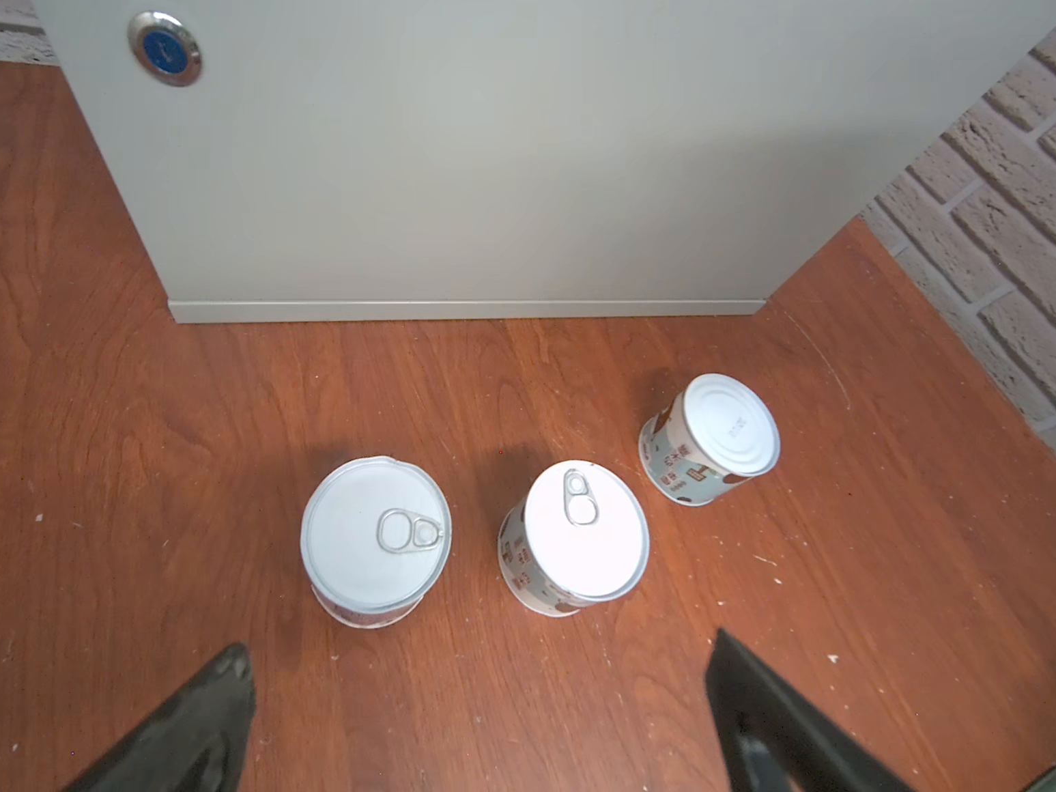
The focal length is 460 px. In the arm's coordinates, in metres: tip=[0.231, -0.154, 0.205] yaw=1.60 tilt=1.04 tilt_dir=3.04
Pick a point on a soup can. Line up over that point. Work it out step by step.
Soup can: pixel (378, 526)
Spot straight below the gripper: (397, 693)
Gap right in the picture: about -0.021 m
Gap up in the picture: about 0.068 m
Picture right, in the arm's axes = (cos(yaw), sin(yaw)) = (cos(1.60), sin(1.60)) = (-0.029, 1.000)
Picture up, in the arm's axes = (-sin(yaw), cos(yaw)) = (-1.000, -0.029)
Move = gap right * picture right + gap up * picture up = -0.021 * (-0.029, 1.000) + 0.068 * (-1.000, -0.029) = (-0.067, -0.023) m
Goal = tip + move = (0.231, -0.154) + (-0.067, -0.023) = (0.164, -0.177) m
Length of the move = sqrt((-0.067)^2 + (-0.023)^2) = 0.071 m
Already lined up (within 0.02 m)? 0.071 >= 0.02, so no
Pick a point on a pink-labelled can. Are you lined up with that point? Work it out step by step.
Pink-labelled can: pixel (710, 443)
Spot straight below the gripper: (397, 693)
Gap right in the picture: about 0.194 m
Gap up in the picture: about 0.135 m
Picture right, in the arm's axes = (cos(yaw), sin(yaw)) = (cos(1.60), sin(1.60)) = (-0.029, 1.000)
Picture up, in the arm's axes = (-sin(yaw), cos(yaw)) = (-1.000, -0.029)
Move = gap right * picture right + gap up * picture up = 0.194 * (-0.029, 1.000) + 0.135 * (-1.000, -0.029) = (-0.141, 0.190) m
Goal = tip + move = (0.231, -0.154) + (-0.141, 0.190) = (0.090, 0.036) m
Length of the move = sqrt((-0.141)^2 + 0.190^2) = 0.237 m
Lined up (within 0.02 m)? 0.237 >= 0.02, so no
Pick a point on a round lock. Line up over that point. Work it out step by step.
Round lock: pixel (164, 45)
Spot straight below the gripper: (397, 693)
Gap right in the picture: about -0.132 m
Gap up in the picture: about 0.214 m
Picture right, in the arm's axes = (cos(yaw), sin(yaw)) = (cos(1.60), sin(1.60)) = (-0.029, 1.000)
Picture up, in the arm's axes = (-sin(yaw), cos(yaw)) = (-1.000, -0.029)
Move = gap right * picture right + gap up * picture up = -0.132 * (-0.029, 1.000) + 0.214 * (-1.000, -0.029) = (-0.210, -0.138) m
Goal = tip + move = (0.231, -0.154) + (-0.210, -0.138) = (0.021, -0.292) m
Length of the move = sqrt((-0.210)^2 + (-0.138)^2) = 0.251 m
Already lined up (within 0.02 m)? 0.251 >= 0.02, so no
